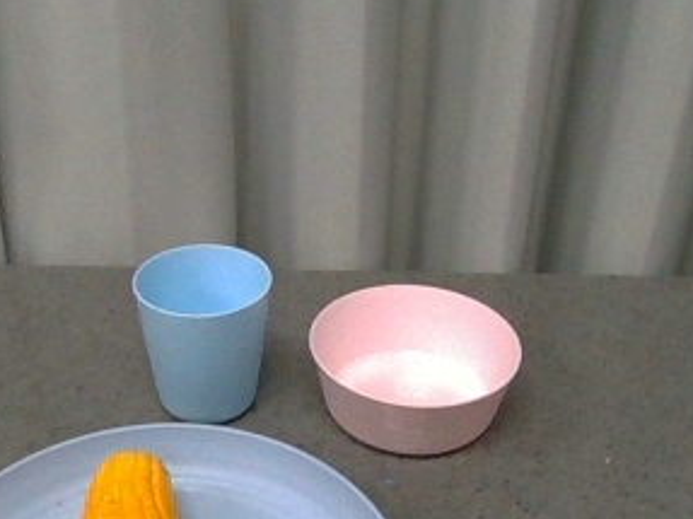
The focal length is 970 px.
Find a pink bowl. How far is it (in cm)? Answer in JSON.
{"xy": [416, 360], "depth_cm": 59.4}
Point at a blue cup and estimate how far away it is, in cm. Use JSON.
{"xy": [201, 295], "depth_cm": 57.0}
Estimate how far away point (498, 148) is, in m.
0.671
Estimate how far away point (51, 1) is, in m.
0.618
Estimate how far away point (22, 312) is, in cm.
65.7
